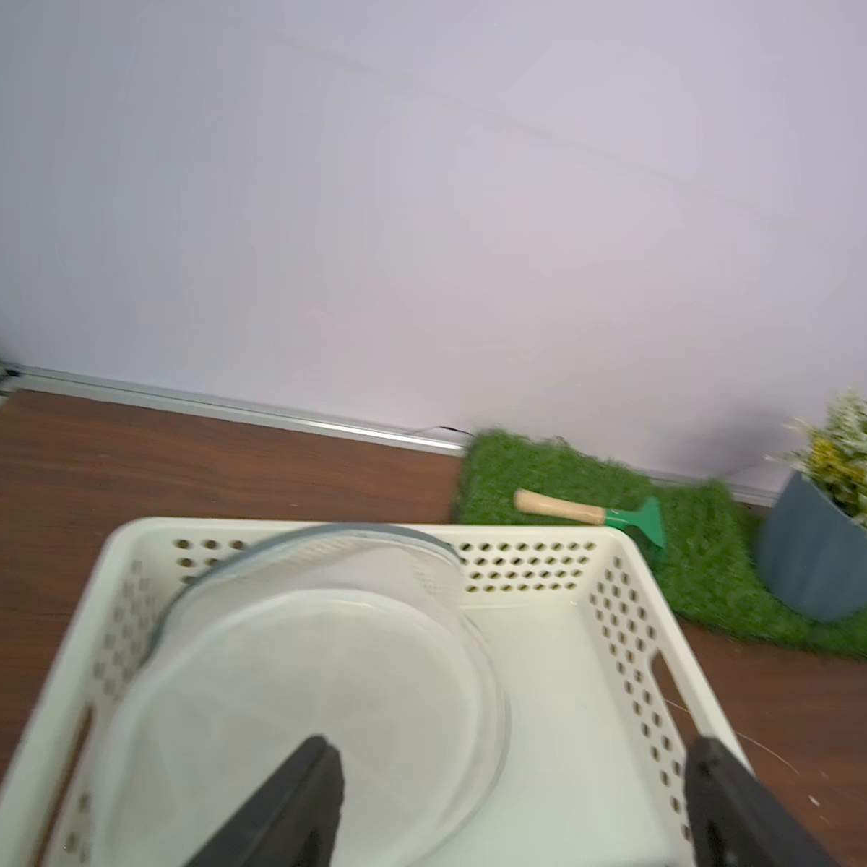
Right now, the white perforated basket at (566, 606) is 13.2 inches from the gripper tips.
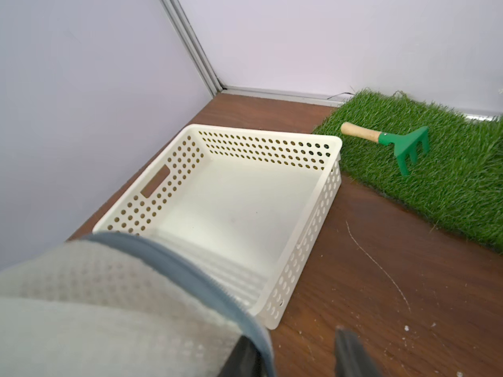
Right now, the white perforated plastic basket at (232, 196) is 17.1 inches from the gripper tips.
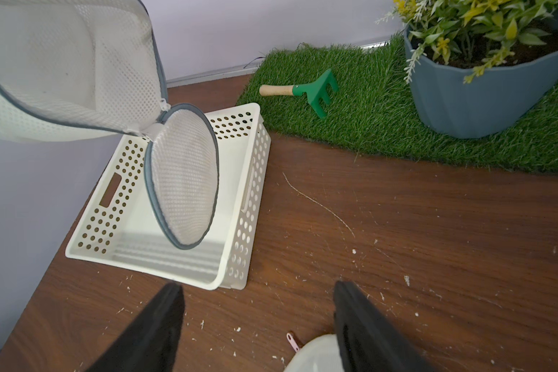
Right now, the small green rake at (314, 89) is 14.4 inches from the gripper tips.
